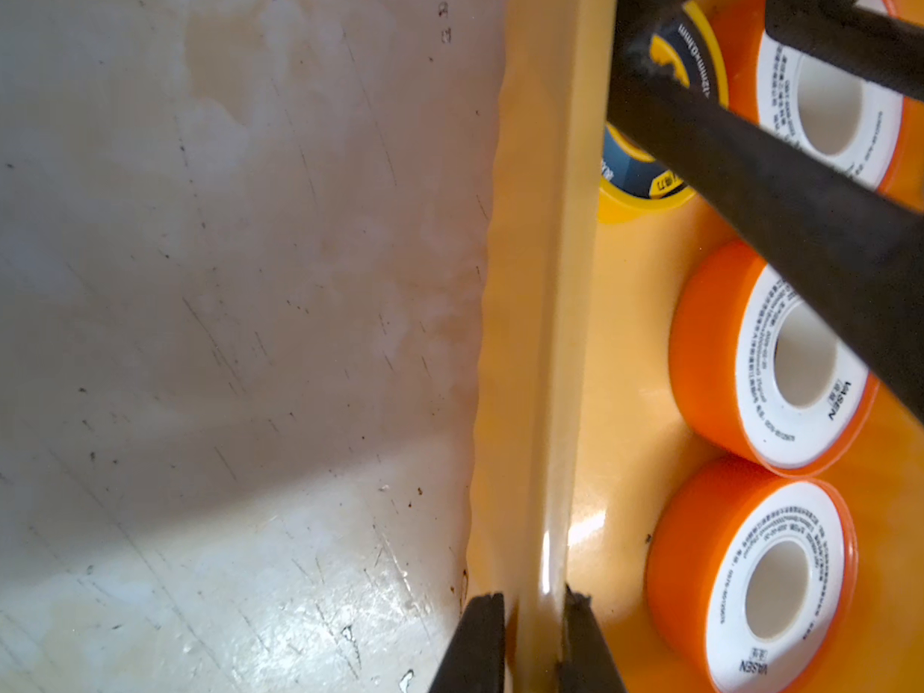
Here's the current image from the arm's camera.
Q: Relative to the gripper, is the orange-white tape roll at [753, 542] on the left?
[A] No [B] Yes
A: A
Q: Along the approach direction, how far must the gripper still advance to reach the orange-white tape roll at [753, 542]?
[A] 3.4 centimetres [B] 2.4 centimetres [C] 4.8 centimetres [D] 1.7 centimetres
A: C
